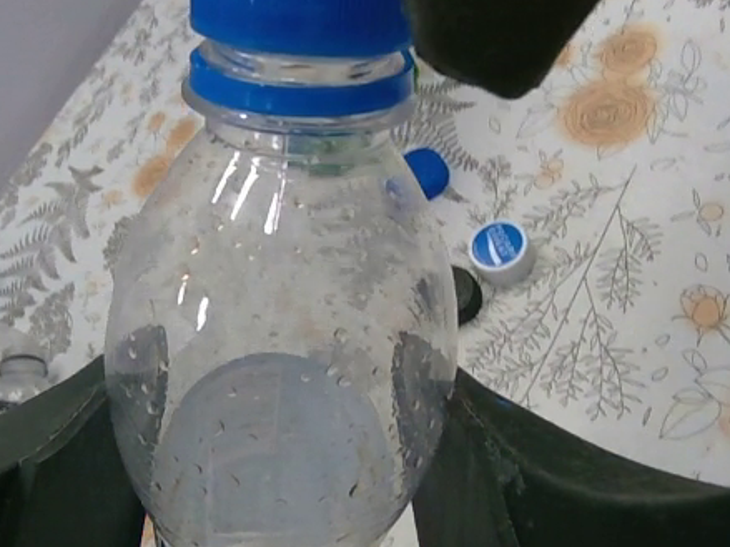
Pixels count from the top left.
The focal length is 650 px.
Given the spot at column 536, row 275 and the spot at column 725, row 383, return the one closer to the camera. the spot at column 725, row 383
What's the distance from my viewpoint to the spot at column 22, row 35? 55.6 centimetres
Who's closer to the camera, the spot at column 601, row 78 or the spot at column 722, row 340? the spot at column 722, row 340
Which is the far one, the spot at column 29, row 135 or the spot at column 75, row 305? the spot at column 29, row 135
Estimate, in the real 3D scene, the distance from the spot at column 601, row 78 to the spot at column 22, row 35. 48.9 centimetres
